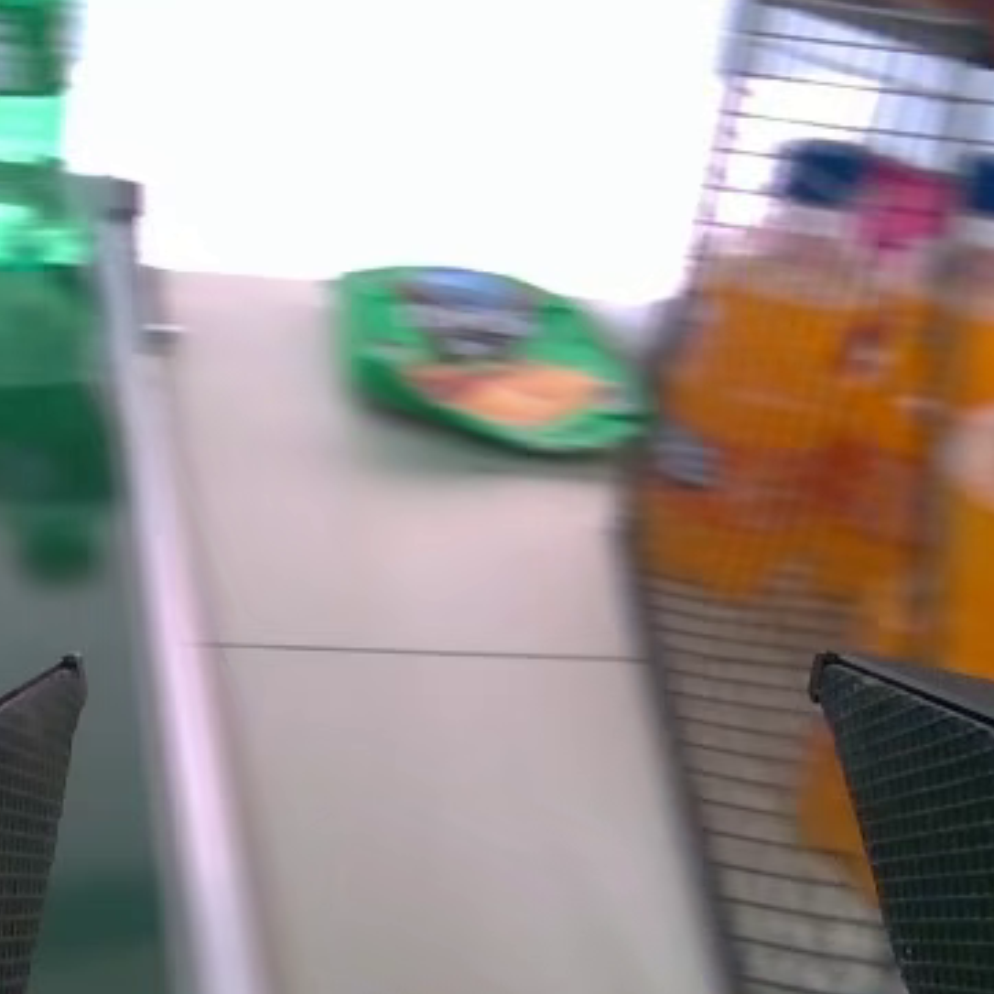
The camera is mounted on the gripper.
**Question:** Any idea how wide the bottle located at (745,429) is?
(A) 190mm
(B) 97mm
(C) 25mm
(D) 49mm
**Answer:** D

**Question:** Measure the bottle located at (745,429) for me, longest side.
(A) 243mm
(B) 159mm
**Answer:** B

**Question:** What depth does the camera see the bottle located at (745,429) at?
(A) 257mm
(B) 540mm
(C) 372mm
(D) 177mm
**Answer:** C

